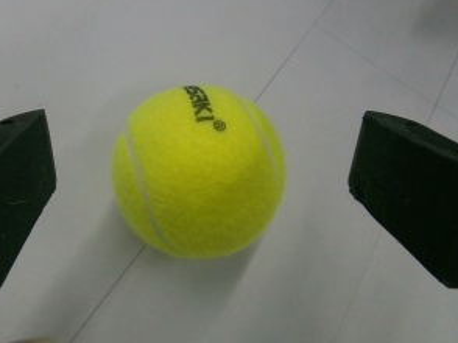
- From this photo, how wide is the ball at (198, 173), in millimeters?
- 59 mm or so.
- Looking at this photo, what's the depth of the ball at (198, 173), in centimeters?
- The depth is 10.0 cm.
